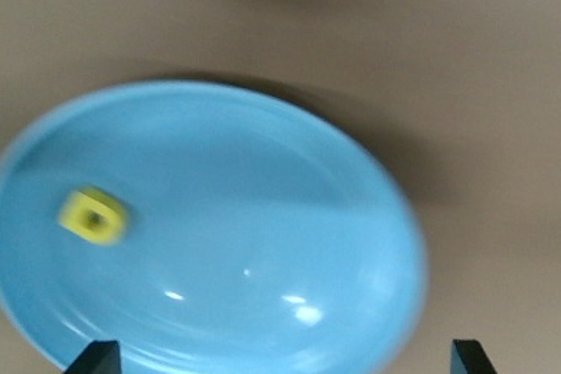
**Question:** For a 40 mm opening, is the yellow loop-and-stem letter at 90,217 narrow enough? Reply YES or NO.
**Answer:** YES

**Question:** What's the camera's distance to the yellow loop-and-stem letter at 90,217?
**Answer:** Somewhere near 261 mm.

